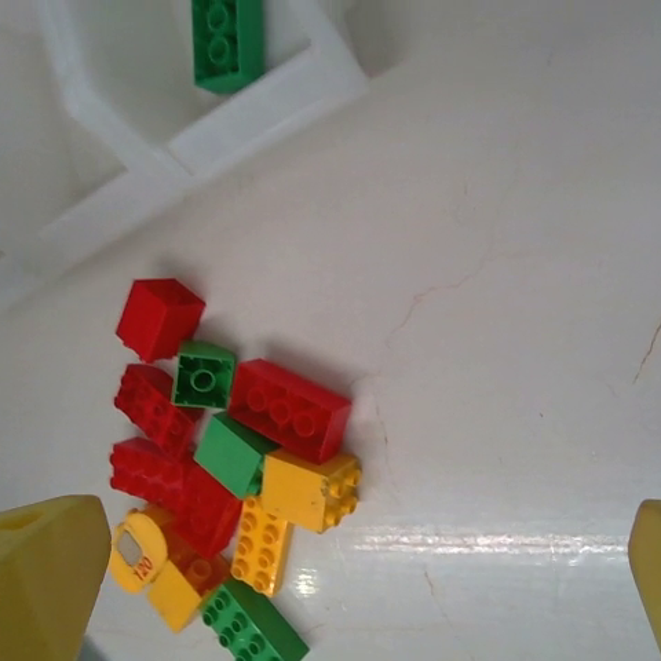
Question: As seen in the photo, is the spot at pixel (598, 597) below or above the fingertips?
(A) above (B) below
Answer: (B) below

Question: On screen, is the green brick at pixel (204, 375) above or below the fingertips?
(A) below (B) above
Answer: (B) above

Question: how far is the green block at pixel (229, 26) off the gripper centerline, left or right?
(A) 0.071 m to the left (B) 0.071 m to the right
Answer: (A) 0.071 m to the left

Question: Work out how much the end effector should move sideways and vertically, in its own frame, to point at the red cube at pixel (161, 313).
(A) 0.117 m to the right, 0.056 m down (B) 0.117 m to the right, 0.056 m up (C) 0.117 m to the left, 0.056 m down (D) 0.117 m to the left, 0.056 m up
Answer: (C) 0.117 m to the left, 0.056 m down

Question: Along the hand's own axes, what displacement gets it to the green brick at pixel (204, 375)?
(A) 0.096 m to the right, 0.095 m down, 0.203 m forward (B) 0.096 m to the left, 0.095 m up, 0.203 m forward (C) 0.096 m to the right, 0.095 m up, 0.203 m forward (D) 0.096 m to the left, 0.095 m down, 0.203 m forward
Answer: (D) 0.096 m to the left, 0.095 m down, 0.203 m forward

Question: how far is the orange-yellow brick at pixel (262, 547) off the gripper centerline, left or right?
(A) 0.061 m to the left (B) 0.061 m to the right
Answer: (A) 0.061 m to the left

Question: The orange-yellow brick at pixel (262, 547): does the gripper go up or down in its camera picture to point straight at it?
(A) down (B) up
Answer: (A) down

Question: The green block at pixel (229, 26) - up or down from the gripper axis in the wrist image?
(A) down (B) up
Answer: (B) up

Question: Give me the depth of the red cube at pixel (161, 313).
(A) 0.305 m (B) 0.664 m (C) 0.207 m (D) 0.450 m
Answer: (A) 0.305 m

